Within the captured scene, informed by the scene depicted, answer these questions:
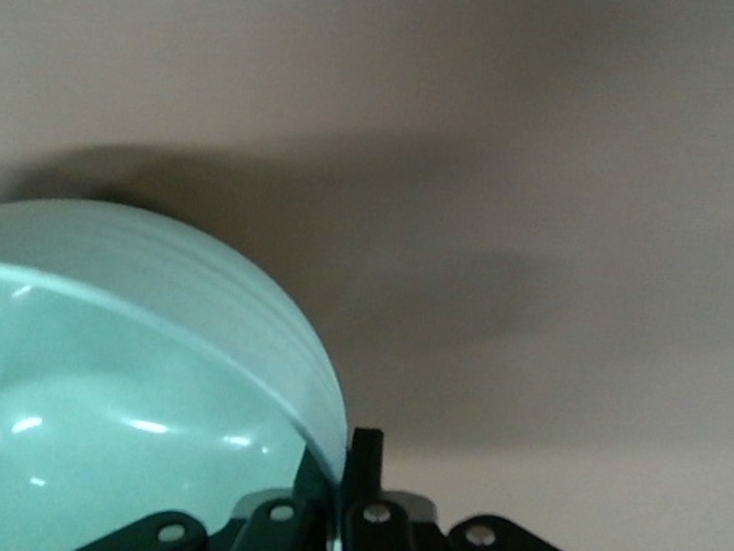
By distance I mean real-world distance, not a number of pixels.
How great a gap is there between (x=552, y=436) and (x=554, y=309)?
6.3cm

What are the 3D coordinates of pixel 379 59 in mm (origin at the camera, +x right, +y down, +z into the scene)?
(3, -49, 140)

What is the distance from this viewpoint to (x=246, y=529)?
118mm

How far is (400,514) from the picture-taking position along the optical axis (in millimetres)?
121

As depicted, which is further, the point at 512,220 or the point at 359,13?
the point at 512,220

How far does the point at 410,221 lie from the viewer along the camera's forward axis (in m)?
0.169

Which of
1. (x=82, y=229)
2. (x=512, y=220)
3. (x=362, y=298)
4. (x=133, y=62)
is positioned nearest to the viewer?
(x=82, y=229)

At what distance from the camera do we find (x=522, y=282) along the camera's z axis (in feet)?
0.591

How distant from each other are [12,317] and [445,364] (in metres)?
0.128

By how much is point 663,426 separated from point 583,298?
7.1 cm

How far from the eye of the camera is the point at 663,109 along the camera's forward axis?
14.3cm

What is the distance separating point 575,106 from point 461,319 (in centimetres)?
7.3

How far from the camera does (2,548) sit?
178mm

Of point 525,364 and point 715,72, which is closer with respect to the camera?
point 715,72

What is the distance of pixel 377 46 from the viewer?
13.8 centimetres

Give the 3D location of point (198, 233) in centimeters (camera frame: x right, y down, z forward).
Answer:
(-3.8, -1.0, 14.2)

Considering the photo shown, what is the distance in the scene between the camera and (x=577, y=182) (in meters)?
0.157

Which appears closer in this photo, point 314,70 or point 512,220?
point 314,70

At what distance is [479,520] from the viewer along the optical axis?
0.376ft

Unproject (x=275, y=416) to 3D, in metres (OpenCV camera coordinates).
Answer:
(-0.027, 0.042, 0.192)

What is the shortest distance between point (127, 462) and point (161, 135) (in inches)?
3.98

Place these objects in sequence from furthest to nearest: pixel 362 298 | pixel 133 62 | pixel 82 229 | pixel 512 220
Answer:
pixel 362 298
pixel 512 220
pixel 133 62
pixel 82 229

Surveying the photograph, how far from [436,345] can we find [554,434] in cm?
6.2
